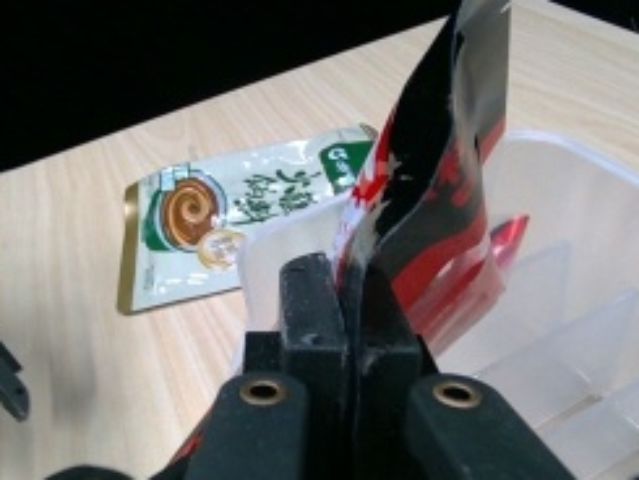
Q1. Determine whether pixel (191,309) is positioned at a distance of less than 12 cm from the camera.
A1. nope

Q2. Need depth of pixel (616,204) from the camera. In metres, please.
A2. ~0.196 m

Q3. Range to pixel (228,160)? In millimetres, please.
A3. ~373 mm

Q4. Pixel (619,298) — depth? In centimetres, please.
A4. ~20.1 cm

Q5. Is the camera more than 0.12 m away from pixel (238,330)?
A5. yep

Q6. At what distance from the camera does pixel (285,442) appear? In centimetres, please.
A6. ~6.0 cm

